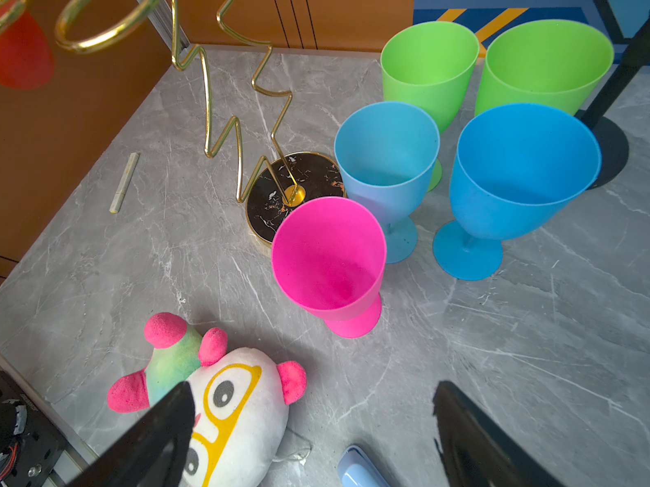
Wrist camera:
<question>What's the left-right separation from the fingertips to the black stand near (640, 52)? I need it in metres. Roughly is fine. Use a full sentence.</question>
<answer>Seen from the wrist camera, the black stand near (640, 52) is offset from the fingertips by 0.29 m right.</answer>
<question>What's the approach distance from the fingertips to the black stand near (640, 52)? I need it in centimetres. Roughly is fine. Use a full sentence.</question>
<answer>Only counting the approach direction, the black stand near (640, 52) is forward of the fingertip plane by 22 cm.</answer>
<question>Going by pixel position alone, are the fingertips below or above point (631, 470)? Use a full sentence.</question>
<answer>The fingertips appear above point (631, 470) in the camera image.</answer>
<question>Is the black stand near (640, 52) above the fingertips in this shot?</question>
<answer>Yes.</answer>
